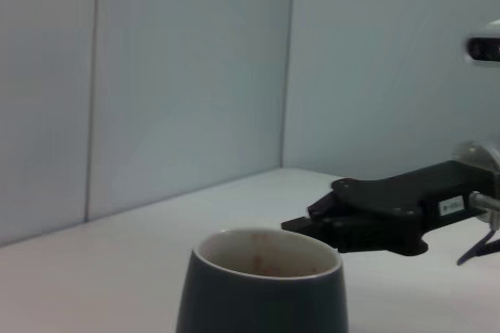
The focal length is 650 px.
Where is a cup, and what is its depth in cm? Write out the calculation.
Position in the image: (259, 282)
Edge pixels: (186, 282), (343, 282)
Size in pixels = 343 - 186 = 157 px
Physical size: about 8.2 cm
Distance = focal length * physical size / size in pixels = 650 * 8.2 / 157 = 33.9 cm
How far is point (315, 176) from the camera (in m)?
0.961
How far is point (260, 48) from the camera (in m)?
0.916
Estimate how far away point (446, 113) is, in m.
0.986
